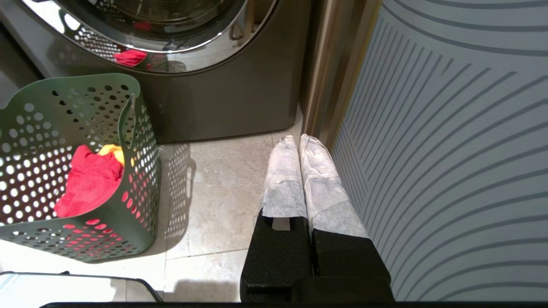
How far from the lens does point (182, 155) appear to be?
2.914ft

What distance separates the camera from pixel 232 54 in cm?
67.0

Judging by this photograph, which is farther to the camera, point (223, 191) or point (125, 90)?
point (223, 191)

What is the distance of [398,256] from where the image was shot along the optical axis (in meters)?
0.302

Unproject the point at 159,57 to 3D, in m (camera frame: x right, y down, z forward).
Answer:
(-0.276, -0.223, 0.645)

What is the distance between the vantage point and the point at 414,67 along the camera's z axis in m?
0.243

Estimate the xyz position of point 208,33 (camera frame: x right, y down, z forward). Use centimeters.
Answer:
(-15.5, -27.3, 63.0)

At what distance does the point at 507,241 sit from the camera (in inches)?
7.63

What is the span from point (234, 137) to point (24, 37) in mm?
572

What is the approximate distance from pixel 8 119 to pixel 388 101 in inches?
29.35

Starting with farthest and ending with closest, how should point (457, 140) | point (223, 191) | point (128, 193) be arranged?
point (223, 191) > point (128, 193) > point (457, 140)

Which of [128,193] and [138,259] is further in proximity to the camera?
[138,259]

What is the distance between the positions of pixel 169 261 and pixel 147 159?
0.262 metres

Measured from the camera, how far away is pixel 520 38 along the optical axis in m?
0.165

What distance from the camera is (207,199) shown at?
800 millimetres

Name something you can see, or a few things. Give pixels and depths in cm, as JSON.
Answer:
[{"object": "striped panel", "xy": [449, 150], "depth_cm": 21.1}]

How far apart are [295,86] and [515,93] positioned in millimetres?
669

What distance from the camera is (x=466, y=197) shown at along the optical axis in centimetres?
20.7
